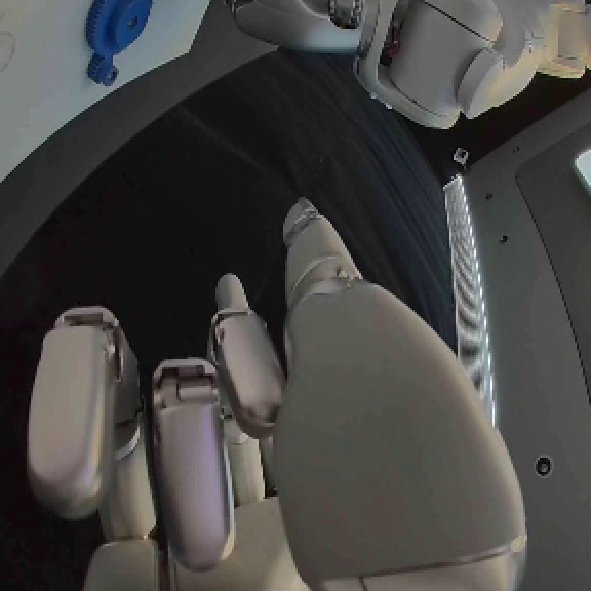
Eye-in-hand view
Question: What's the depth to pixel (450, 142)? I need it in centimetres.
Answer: 265.2 cm

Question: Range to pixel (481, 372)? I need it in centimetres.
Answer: 144.8 cm

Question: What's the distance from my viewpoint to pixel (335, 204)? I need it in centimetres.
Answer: 112.7 cm

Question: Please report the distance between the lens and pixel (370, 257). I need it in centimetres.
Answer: 119.2 cm

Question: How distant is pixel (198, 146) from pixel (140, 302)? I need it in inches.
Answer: 16.2 in

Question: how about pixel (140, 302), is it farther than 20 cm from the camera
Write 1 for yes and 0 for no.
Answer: 1

